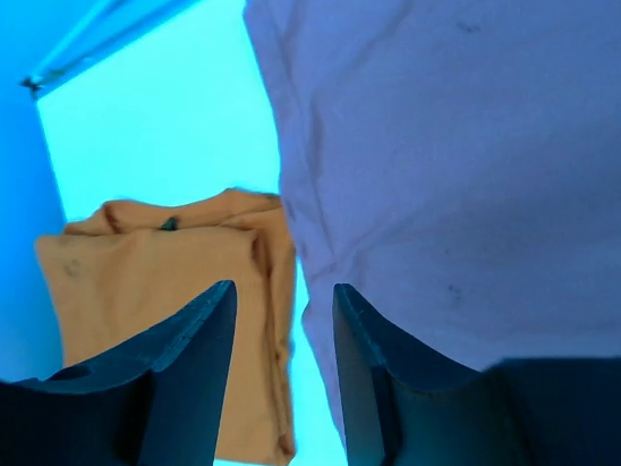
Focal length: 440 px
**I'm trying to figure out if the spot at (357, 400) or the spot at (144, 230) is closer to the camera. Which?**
spot at (357, 400)

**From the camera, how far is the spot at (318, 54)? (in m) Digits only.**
0.312

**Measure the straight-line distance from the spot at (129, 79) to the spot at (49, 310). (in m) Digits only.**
0.258

